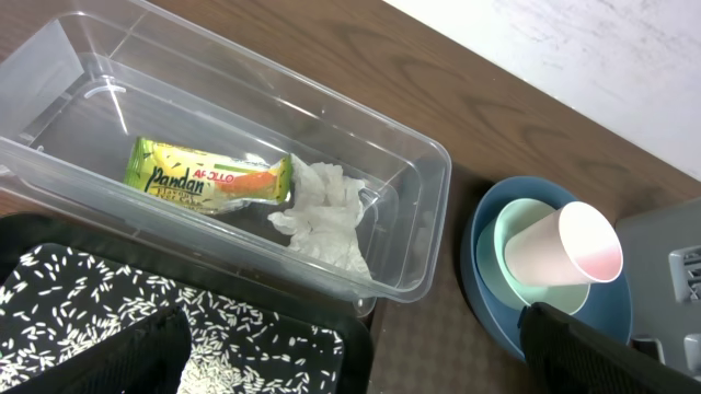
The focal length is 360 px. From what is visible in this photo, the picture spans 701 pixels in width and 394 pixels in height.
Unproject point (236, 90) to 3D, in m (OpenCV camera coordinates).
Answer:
(-0.099, -0.091, 0.299)

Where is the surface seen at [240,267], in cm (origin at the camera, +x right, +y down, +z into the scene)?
(-9.1, 5.7, 28.7)

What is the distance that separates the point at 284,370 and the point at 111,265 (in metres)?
0.154

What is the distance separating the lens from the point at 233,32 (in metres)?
0.394

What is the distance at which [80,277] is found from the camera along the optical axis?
255 millimetres

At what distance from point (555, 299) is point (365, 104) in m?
0.292

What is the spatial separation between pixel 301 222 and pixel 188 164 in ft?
0.359

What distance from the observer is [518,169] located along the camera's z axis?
1.528 feet

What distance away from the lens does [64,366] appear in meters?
0.062

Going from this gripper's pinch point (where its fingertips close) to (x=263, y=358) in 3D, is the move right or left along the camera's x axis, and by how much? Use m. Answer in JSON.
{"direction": "left", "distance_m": 0.069}

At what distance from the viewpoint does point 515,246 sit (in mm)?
355

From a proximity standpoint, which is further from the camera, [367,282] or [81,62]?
[81,62]

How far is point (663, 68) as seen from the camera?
477mm

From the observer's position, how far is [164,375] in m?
0.084

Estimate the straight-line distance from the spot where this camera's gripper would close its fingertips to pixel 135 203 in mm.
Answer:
162

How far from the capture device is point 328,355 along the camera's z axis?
0.294 meters

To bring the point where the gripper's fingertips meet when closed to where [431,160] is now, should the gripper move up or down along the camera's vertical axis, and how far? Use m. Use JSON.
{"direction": "up", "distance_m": 0.064}

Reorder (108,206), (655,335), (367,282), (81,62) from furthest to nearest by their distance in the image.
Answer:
(655,335)
(81,62)
(108,206)
(367,282)

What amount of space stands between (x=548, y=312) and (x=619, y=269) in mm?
303

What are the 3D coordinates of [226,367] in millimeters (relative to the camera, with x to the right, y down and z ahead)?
(-95, 127, 265)

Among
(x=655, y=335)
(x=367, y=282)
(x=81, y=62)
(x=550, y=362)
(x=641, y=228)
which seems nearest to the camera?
(x=550, y=362)

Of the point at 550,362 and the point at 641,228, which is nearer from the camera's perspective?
the point at 550,362

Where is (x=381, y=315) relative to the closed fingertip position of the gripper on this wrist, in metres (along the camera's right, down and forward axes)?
(0.027, 0.073, 0.226)

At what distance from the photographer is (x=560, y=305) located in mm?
348

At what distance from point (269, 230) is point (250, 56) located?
13.8 cm

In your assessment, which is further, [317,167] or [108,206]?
[317,167]

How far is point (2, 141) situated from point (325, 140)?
21.4cm
